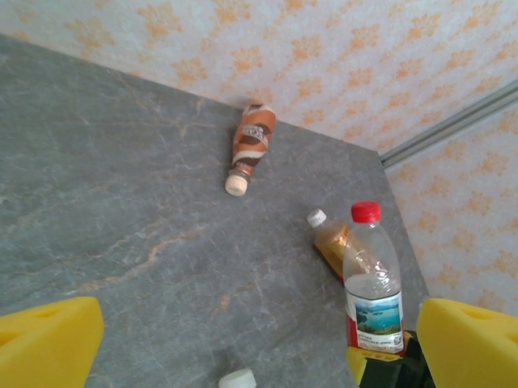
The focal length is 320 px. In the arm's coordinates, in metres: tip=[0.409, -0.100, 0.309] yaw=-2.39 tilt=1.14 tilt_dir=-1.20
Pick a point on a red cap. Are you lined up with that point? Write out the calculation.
Red cap: pixel (366, 212)
Where the gripper would land, going straight down: (65, 363)
Gap right in the image ≈ 0.228 m
Gap up in the image ≈ 0.149 m
Image right, in the arm's axes = (cos(yaw), sin(yaw)) = (cos(-2.39), sin(-2.39)) = (-0.731, -0.683)
Image up, in the arm's axes = (-sin(yaw), cos(yaw)) = (0.683, -0.731)
Move = gap right · image right + gap up · image up = 0.228 · (-0.731, -0.683) + 0.149 · (0.683, -0.731) = (-0.065, -0.265) m
New position = tip + move = (0.409, -0.100) + (-0.065, -0.265) = (0.344, -0.365) m
Distance to move = √((-0.065)² + (-0.265)²) = 0.273 m
Lined up (within 0.02 m)? 0.273 ≥ 0.02, so no
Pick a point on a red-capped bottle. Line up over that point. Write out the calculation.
Red-capped bottle: pixel (371, 267)
Where the gripper would land, going straight down: (65, 363)
Gap right in the image ≈ 0.251 m
Gap up in the image ≈ 0.096 m
Image right, in the arm's axes = (cos(yaw), sin(yaw)) = (cos(-2.39), sin(-2.39)) = (-0.731, -0.683)
Image up, in the arm's axes = (-sin(yaw), cos(yaw)) = (0.683, -0.731)
Move = gap right · image right + gap up · image up = 0.251 · (-0.731, -0.683) + 0.096 · (0.683, -0.731) = (-0.118, -0.242) m
New position = tip + move = (0.409, -0.100) + (-0.118, -0.242) = (0.291, -0.342) m
Distance to move = √((-0.118)² + (-0.242)²) = 0.269 m
Lined up already (within 0.02 m)? 0.269 ≥ 0.02, so no
